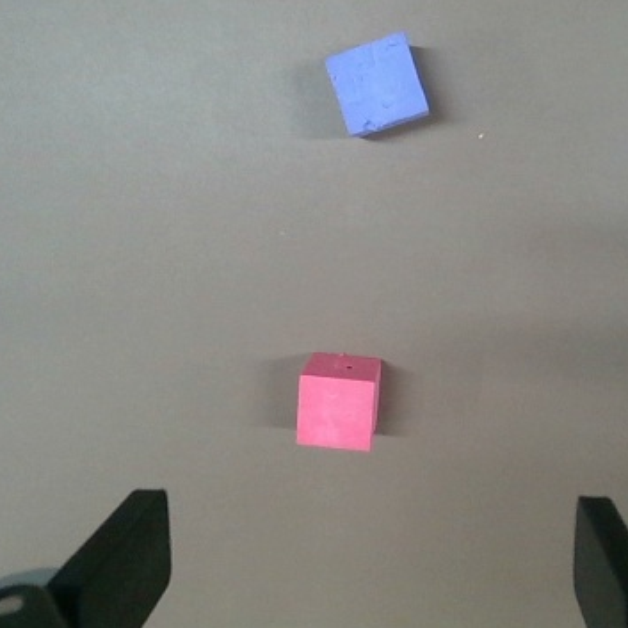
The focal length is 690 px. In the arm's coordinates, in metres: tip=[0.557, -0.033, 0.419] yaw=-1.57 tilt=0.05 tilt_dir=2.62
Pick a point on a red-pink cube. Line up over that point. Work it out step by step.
Red-pink cube: at (337, 404)
Spot straight below the gripper: (418, 280)
Offset right in the image ≈ -0.065 m
Offset up in the image ≈ -0.089 m
Image right, in the arm's axes = (cos(yaw), sin(yaw)) = (cos(-1.57), sin(-1.57)) = (0.001, -1.000)
Image up, in the arm's axes = (-sin(yaw), cos(yaw)) = (1.000, 0.001)
Move = offset right × image right + offset up × image up = -0.065 × (0.001, -1.000) + (-0.089) × (1.000, 0.001) = (-0.089, 0.065) m
Goal = tip + move = (0.557, -0.033) + (-0.089, 0.065) = (0.468, 0.032) m
Length of the move = √((-0.089)² + 0.065²) = 0.110 m
Lined up before the move (within 0.02 m)? 0.110 ≥ 0.02, so no
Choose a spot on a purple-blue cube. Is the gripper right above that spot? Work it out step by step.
Purple-blue cube: at (372, 75)
Spot straight below the gripper: (418, 280)
Offset right in the image ≈ -0.028 m
Offset up in the image ≈ 0.160 m
Image right, in the arm's axes = (cos(yaw), sin(yaw)) = (cos(-1.57), sin(-1.57)) = (0.001, -1.000)
Image up, in the arm's axes = (-sin(yaw), cos(yaw)) = (1.000, 0.001)
Move = offset right × image right + offset up × image up = -0.028 × (0.001, -1.000) + 0.160 × (1.000, 0.001) = (0.160, 0.028) m
Goal = tip + move = (0.557, -0.033) + (0.160, 0.028) = (0.717, -0.005) m
Length of the move = √(0.160² + 0.028²) = 0.162 m
Lined up (within 0.02 m)? 0.162 ≥ 0.02, so no
